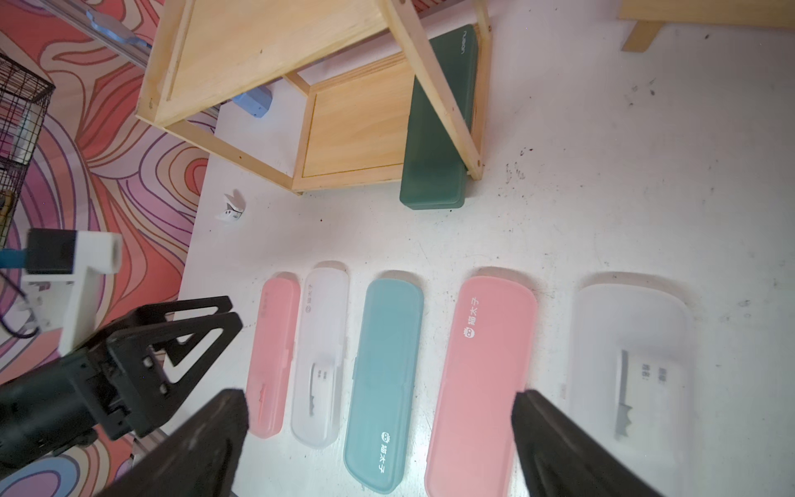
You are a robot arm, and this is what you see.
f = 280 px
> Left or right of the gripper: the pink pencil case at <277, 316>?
left
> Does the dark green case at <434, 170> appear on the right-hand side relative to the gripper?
yes
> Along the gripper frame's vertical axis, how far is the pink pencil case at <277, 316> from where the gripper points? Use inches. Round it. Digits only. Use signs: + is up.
-8
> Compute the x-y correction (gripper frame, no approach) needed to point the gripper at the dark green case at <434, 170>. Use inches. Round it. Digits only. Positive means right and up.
[2, 1]
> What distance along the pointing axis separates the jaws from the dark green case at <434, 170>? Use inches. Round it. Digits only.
10
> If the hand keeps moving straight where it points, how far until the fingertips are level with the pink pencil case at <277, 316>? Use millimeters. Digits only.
287
